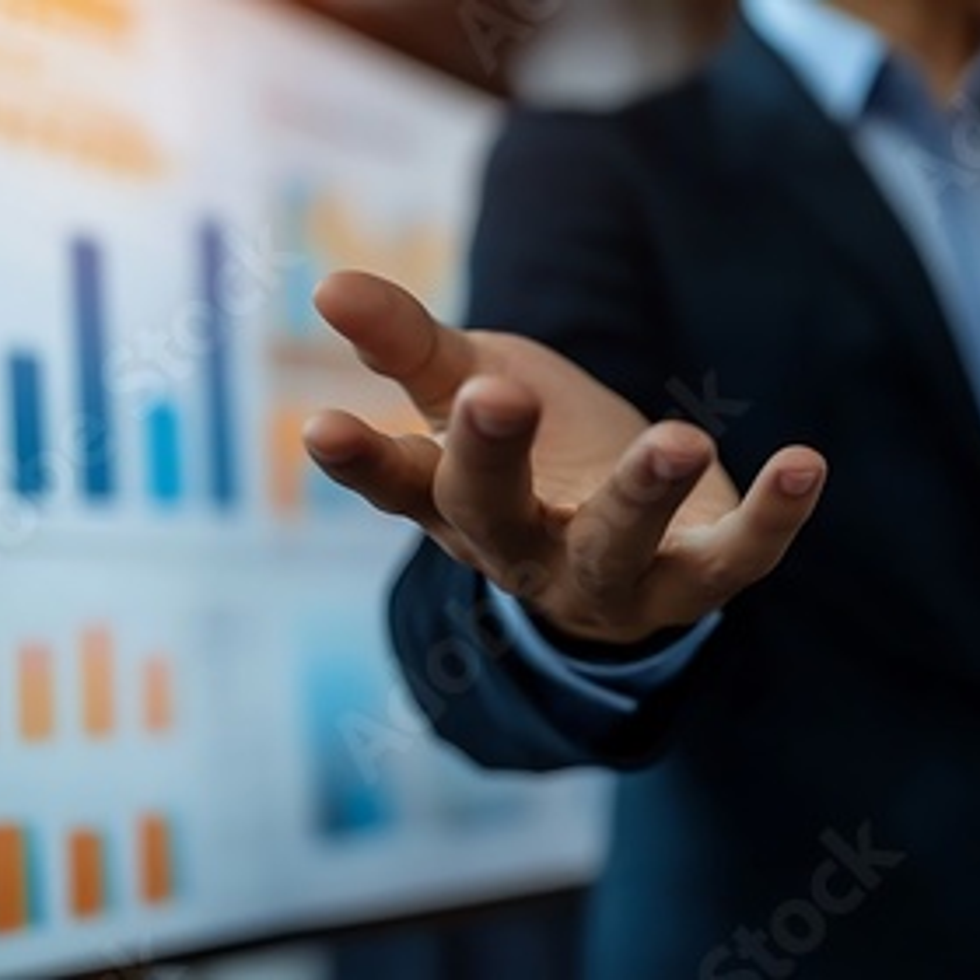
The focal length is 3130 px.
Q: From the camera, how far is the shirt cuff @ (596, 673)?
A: 1.16 m
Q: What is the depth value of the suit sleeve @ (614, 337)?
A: 1.32 m
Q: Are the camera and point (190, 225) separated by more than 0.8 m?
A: yes
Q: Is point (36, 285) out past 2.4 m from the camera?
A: no
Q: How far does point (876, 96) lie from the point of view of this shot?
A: 1.42 m
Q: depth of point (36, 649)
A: 1.49 m
